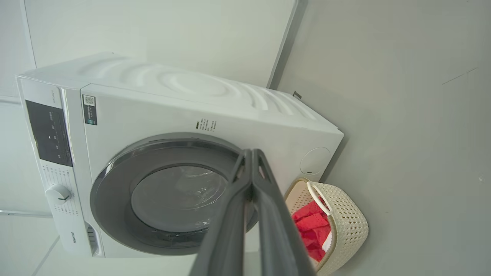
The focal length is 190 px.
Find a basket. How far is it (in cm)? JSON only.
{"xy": [345, 236], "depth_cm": 36.5}
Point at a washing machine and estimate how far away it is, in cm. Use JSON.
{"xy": [125, 130], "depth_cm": 31.9}
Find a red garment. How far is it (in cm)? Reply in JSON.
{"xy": [309, 217], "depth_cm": 46.5}
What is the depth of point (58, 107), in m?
0.278
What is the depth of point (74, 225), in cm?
39.5
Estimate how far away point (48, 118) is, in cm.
28.5
